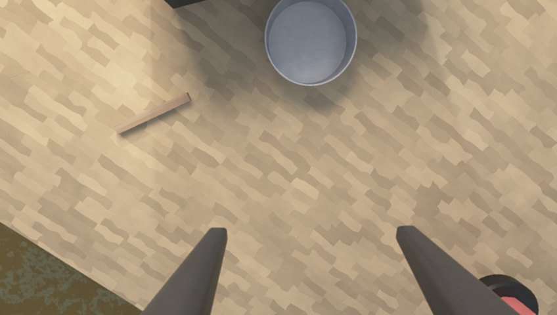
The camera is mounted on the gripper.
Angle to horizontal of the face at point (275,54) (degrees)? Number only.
0

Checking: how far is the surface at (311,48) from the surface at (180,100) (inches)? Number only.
5.9

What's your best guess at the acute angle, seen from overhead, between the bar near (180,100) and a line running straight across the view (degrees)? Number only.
24

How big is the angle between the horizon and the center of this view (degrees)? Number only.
79

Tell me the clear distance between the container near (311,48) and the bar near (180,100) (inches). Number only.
3.7

